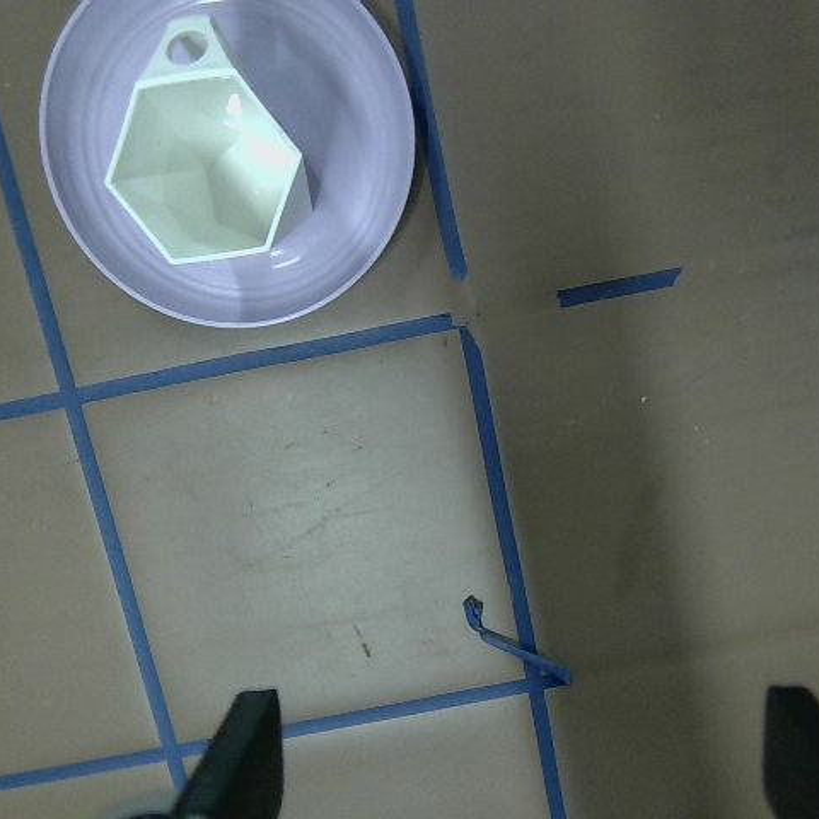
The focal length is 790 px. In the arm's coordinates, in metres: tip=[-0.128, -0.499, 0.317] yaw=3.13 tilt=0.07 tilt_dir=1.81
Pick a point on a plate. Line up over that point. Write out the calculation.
Plate: at (318, 63)
Going straight down, the gripper lands at: (476, 414)
Gap right in the image ≈ -0.086 m
Gap up in the image ≈ 0.199 m
Image right, in the arm's axes = (cos(yaw), sin(yaw)) = (cos(3.13), sin(3.13)) = (-1.000, 0.012)
Image up, in the arm's axes = (-sin(yaw), cos(yaw)) = (-0.012, -1.000)
Move = gap right × image right + gap up × image up = -0.086 × (-1.000, 0.012) + 0.199 × (-0.012, -1.000) = (0.084, -0.200) m
New position = tip + move = (-0.128, -0.499) + (0.084, -0.200) = (-0.044, -0.699) m
Distance to move = √(0.084² + (-0.200)²) = 0.217 m
Lined up to begin with (within 0.02 m)? 0.217 ≥ 0.02, so no
